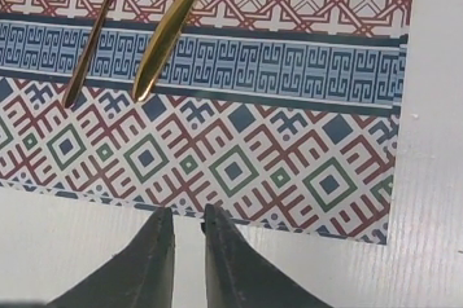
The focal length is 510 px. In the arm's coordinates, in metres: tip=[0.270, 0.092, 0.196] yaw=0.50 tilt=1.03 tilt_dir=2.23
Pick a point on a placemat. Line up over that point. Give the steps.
Placemat: at (267, 123)
Where the gripper would land: (266, 218)
Gap right in the picture: about 0.003 m
Gap up in the picture: about 0.062 m
Picture right, in the arm's axes = (cos(yaw), sin(yaw)) = (cos(0.50), sin(0.50)) = (0.878, 0.479)
Picture up, in the arm's axes = (-sin(yaw), cos(yaw)) = (-0.479, 0.878)
Move = gap right * picture right + gap up * picture up = 0.003 * (0.878, 0.479) + 0.062 * (-0.479, 0.878) = (-0.027, 0.056) m
New position = tip + move = (0.270, 0.092) + (-0.027, 0.056) = (0.243, 0.148) m
Distance to move = sqrt((-0.027)^2 + 0.056^2) = 0.062 m
Lined up before moving (within 0.02 m)? 0.062 >= 0.02, so no
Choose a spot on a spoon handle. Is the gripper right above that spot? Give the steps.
Spoon handle: at (78, 78)
Where the gripper would land: (266, 218)
Gap right in the picture: about -0.135 m
Gap up in the picture: about 0.102 m
Picture right, in the arm's axes = (cos(yaw), sin(yaw)) = (cos(0.50), sin(0.50)) = (0.878, 0.479)
Picture up, in the arm's axes = (-sin(yaw), cos(yaw)) = (-0.479, 0.878)
Move = gap right * picture right + gap up * picture up = -0.135 * (0.878, 0.479) + 0.102 * (-0.479, 0.878) = (-0.167, 0.025) m
New position = tip + move = (0.270, 0.092) + (-0.167, 0.025) = (0.103, 0.117) m
Distance to move = sqrt((-0.167)^2 + 0.025^2) = 0.169 m
Lined up (within 0.02 m)? 0.169 >= 0.02, so no
